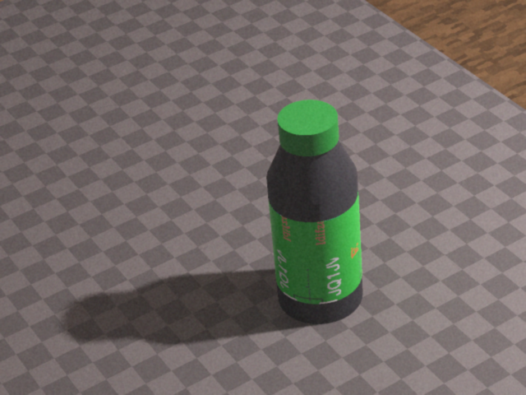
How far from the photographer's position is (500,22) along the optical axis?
267.4 cm

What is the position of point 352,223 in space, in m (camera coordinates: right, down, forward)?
(0.046, 0.013, 0.726)

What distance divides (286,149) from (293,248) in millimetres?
57

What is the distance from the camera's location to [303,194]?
2.308 ft

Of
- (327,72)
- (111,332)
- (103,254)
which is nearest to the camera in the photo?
(111,332)

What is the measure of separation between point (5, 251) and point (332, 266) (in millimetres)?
208

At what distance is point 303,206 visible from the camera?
2.317 ft

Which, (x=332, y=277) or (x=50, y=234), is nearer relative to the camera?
(x=332, y=277)

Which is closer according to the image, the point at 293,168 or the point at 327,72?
the point at 293,168

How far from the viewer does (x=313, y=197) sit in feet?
2.308

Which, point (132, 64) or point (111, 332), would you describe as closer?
point (111, 332)

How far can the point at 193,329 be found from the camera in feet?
2.497

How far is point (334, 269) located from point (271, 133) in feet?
0.593

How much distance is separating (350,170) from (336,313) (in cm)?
8.6

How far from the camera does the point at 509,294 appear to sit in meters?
0.763

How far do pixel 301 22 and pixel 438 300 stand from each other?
0.982ft

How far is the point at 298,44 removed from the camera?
38.25 inches

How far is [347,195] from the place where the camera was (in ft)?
2.332

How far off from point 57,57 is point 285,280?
0.316 m

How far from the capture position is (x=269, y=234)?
817 mm

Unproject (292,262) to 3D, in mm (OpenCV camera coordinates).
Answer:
(15, 34, 734)

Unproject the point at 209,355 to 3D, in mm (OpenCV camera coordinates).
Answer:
(-28, 83, 745)

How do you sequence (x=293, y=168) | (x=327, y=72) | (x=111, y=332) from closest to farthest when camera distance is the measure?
(x=293, y=168) < (x=111, y=332) < (x=327, y=72)
